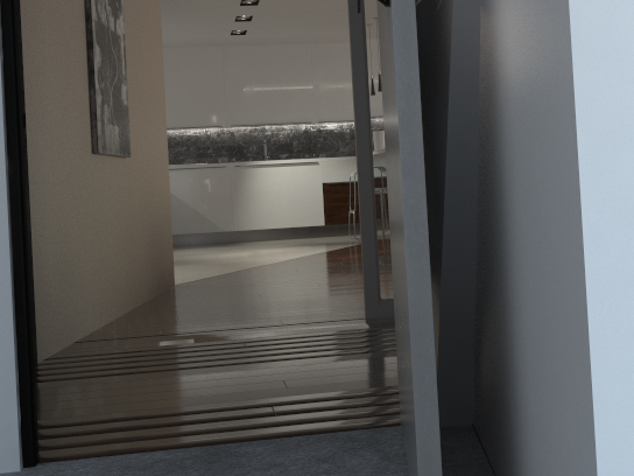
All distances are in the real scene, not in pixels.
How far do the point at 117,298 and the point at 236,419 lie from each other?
2783 millimetres

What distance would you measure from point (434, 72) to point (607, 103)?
114 centimetres

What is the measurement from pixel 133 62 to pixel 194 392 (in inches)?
132

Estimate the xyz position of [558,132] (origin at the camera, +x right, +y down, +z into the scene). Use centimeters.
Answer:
(29, -13, 121)

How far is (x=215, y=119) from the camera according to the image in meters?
13.1

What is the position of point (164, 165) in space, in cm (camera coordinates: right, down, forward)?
(-104, -51, 713)

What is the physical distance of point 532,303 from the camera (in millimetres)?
1516

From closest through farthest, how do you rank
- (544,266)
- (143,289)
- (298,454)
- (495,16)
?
(544,266), (495,16), (298,454), (143,289)

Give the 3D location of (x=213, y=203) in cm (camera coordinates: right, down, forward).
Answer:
(-126, -43, 1277)

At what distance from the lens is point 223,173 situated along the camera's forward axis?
1277 cm

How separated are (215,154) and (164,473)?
441 inches

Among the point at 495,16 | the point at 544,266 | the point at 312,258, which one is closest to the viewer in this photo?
the point at 544,266

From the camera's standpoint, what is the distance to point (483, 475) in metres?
2.18

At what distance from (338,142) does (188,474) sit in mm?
11421

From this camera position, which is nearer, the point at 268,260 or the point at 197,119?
the point at 268,260

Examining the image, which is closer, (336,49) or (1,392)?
(1,392)

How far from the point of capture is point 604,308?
112 centimetres

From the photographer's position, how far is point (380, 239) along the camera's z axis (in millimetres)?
4846

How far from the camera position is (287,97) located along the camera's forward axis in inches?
519

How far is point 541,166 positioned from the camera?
135cm

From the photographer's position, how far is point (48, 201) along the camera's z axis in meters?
4.37

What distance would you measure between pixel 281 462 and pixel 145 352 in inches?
76.0

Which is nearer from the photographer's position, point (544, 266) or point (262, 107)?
point (544, 266)
